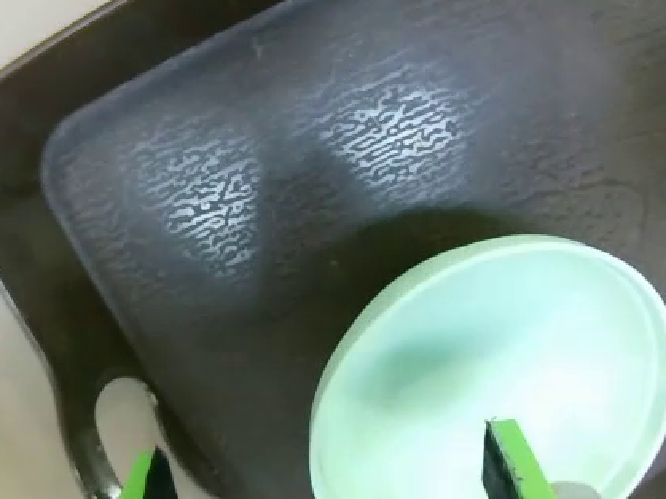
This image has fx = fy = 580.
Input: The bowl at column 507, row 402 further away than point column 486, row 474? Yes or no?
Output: yes
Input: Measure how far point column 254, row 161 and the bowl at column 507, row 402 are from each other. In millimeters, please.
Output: 101 millimeters
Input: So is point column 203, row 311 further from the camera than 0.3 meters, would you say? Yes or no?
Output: no
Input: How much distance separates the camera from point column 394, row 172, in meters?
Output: 0.169 meters
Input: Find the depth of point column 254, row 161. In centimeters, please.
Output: 16.3 centimeters
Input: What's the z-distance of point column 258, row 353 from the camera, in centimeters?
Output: 17.9 centimeters
